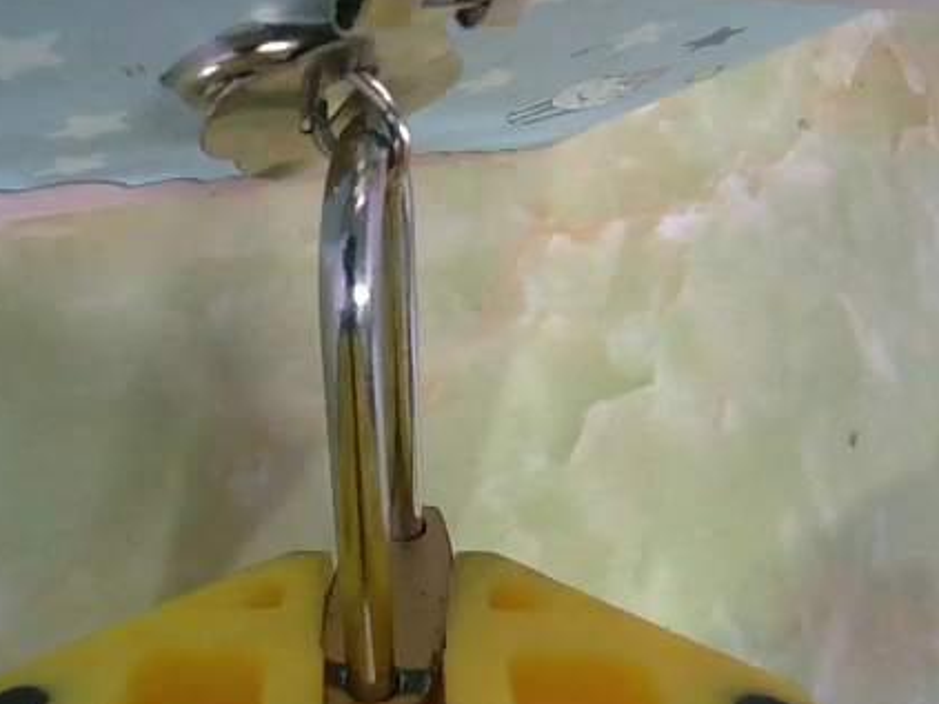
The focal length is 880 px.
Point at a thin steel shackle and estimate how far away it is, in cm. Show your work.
Pixel: (367, 209)
Edge pixels: (359, 72), (381, 698)
Span in the image = sqrt((381 - 359)^2 + (698 - 72)^2) = 626 px
Physical span ≈ 5.0 cm
Depth = focal length * physical span / span in the image = 880 * 5.0 / 626 = 7.0 cm
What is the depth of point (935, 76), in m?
0.256
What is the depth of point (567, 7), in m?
0.069
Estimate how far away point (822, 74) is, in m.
0.212
